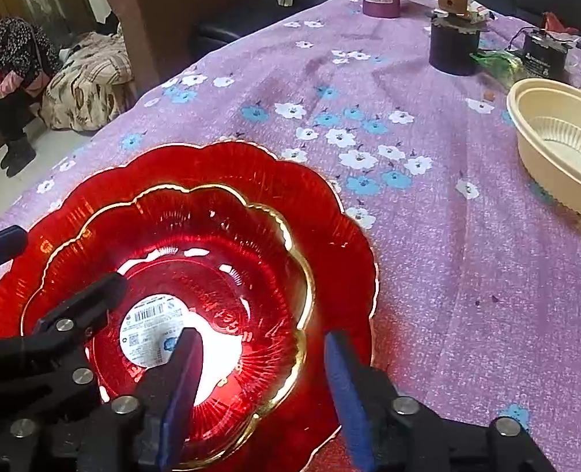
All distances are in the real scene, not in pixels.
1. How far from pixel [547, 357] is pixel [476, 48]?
They're about 33 cm apart.
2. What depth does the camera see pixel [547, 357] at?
It's 15 cm away.
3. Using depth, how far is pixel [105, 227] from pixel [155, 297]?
Somewhere around 6 cm.
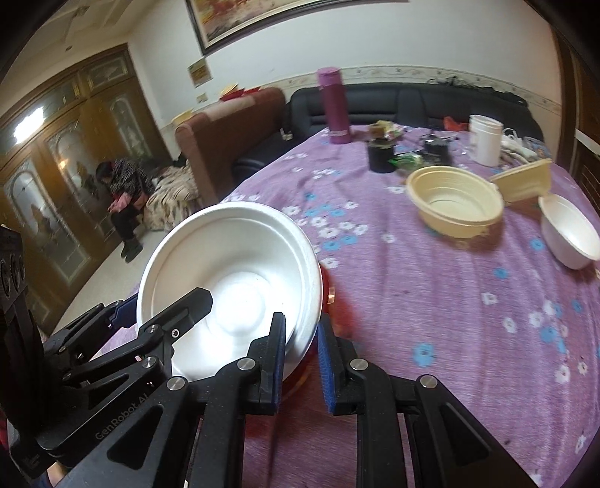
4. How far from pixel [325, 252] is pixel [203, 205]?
They're about 148 cm apart.
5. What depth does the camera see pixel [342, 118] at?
It's 52 cm away.
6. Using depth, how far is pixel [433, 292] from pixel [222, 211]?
Somewhere around 22 cm.
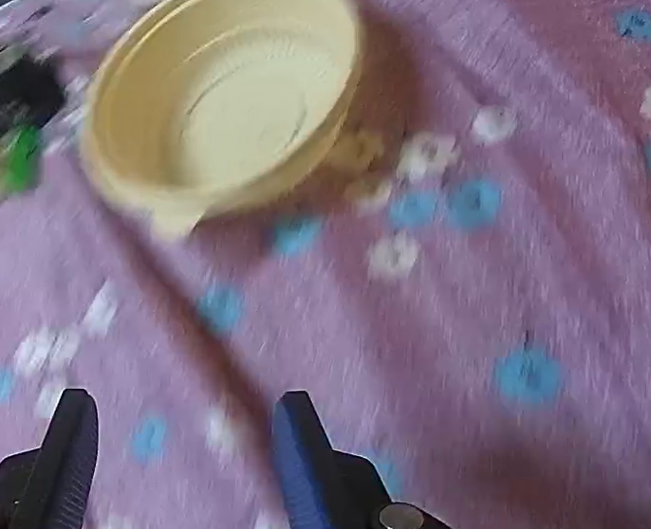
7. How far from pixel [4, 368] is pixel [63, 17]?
They're about 33 cm apart.
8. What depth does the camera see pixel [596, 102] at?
It's 22 cm away.
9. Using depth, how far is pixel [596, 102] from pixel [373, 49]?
Somewhere around 12 cm.
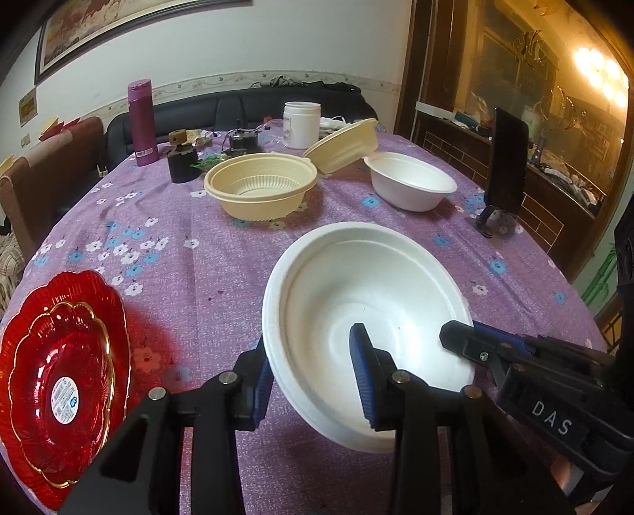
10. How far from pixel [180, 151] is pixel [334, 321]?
They're about 40 cm apart.
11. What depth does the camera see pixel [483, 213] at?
It's 33 cm away.
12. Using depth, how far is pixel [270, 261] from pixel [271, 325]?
Somewhere around 15 cm.
